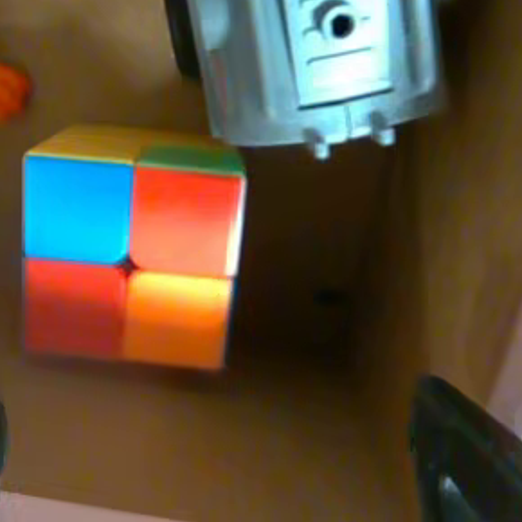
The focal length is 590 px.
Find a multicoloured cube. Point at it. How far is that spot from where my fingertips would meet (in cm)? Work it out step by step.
Where the fingertips would meet: at (191, 412), depth ≈ 9.5 cm
Multicoloured cube: at (135, 191), depth ≈ 13.2 cm
Ahead = object depth - fingertip depth = 13.2 - 9.5 = 3.7 cm
Right of the fingertips ≈ -1.3 cm
Down from the fingertips ≈ -3.6 cm
Straight-line distance = √(ahead² + right² + down²) = √(3.7² + (-1.3)² + (-3.6)²) = 5.3 cm
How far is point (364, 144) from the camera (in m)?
0.176
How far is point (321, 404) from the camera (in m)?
0.158
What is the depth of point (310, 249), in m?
0.185
